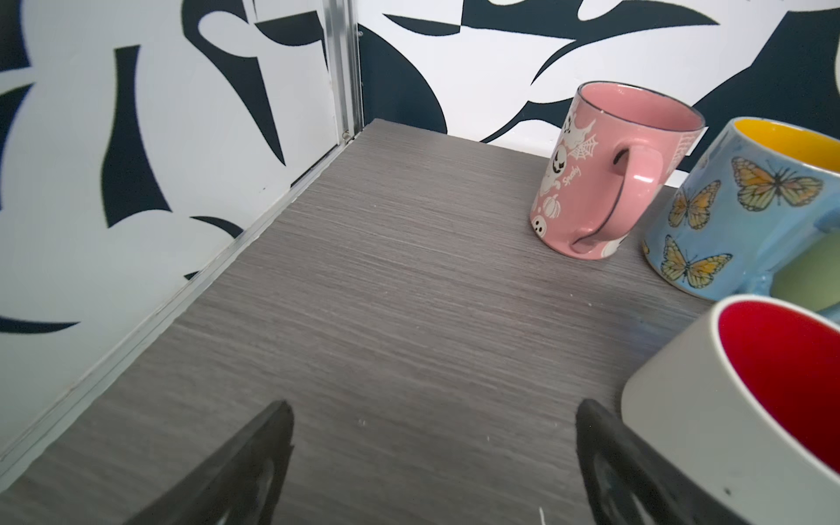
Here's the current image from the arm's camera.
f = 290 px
Seen from my wrist camera, is the blue butterfly mug located at column 727, row 218 above or below my line, and how far? [inches] -> Seen from the wrist camera, the blue butterfly mug located at column 727, row 218 sits off the gripper axis vertically, at 0.5 inches up.
Project the fingertip-to-blue butterfly mug located at column 727, row 218 vector onto the approach axis: how long is it? [inches] -> For the fingertips to be even with the blue butterfly mug located at column 727, row 218, the arm must advance 5.2 inches.
What is the remaining forward travel for the fingers to reach the pink ghost-print mug located at column 591, row 182? [inches] -> The fingertips would come level with the pink ghost-print mug located at column 591, row 182 after a forward move of 6.0 inches.
How far should you strafe to line up with the blue butterfly mug located at column 727, row 218? [inches] -> Relative to the jaws, the side-to-side position of the blue butterfly mug located at column 727, row 218 is 8.4 inches right.
